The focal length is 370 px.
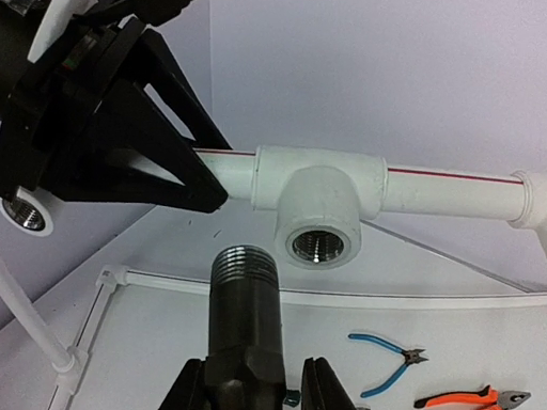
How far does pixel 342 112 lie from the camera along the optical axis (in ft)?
2.147

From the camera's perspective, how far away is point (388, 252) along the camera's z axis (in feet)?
2.216

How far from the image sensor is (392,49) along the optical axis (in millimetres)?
541

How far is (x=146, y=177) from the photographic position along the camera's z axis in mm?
166

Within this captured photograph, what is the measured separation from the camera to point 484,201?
179 mm

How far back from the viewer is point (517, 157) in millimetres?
518

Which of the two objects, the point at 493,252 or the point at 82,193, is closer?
the point at 82,193

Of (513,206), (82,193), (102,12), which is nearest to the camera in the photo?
(102,12)

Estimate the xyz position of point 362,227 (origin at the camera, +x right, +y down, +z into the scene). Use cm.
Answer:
(17.9, 4.7, 72.2)

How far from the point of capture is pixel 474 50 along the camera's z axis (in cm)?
46.9

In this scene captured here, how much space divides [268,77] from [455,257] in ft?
1.716

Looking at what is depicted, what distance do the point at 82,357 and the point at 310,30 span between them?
2.132ft

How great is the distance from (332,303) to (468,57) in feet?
1.468

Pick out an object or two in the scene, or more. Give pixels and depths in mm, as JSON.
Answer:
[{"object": "white tee fitting", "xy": [322, 201], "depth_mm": 157}]

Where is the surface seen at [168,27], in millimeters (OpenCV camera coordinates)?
(-190, -322, 594)

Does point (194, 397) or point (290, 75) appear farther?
point (290, 75)

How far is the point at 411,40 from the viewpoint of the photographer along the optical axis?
51.5 centimetres

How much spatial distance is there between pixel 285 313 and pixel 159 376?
21.6cm
